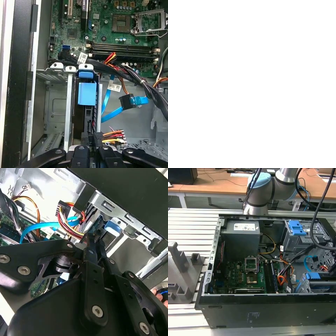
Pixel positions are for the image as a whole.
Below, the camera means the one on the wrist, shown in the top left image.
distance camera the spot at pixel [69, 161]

0.099m.

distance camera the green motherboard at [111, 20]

0.315m.

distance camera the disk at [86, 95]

0.162m.

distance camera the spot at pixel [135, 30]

0.312m.

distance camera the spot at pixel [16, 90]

0.142m.

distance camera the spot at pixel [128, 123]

0.319m.

